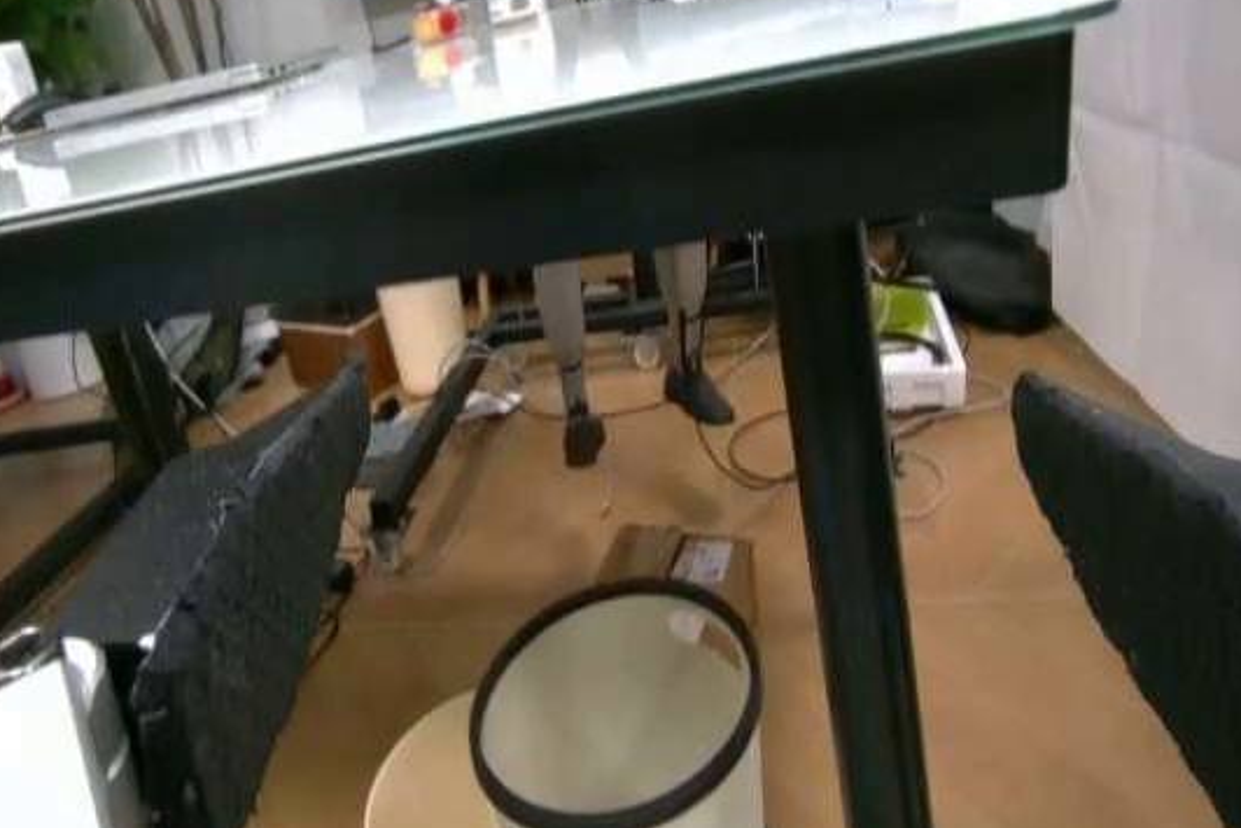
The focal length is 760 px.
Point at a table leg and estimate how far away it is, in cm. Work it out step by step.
Position in the image: (829, 351)
Endpoints: (813, 564), (898, 553)
Size in the image = sqrt((898 - 813)**2 + (564 - 553)**2) = 86 px
True size ~ 4.2 cm
Distance = focal length * true size / size in the image = 760 * 4.2 / 86 = 37.1 cm
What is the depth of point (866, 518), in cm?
37.4
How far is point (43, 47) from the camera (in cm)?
252.5
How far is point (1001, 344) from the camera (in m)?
1.831
